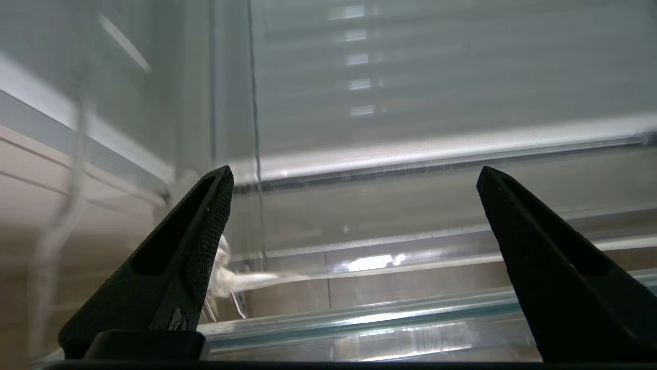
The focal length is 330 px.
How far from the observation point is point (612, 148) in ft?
1.021

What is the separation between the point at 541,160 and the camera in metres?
0.307

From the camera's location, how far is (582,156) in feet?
1.013
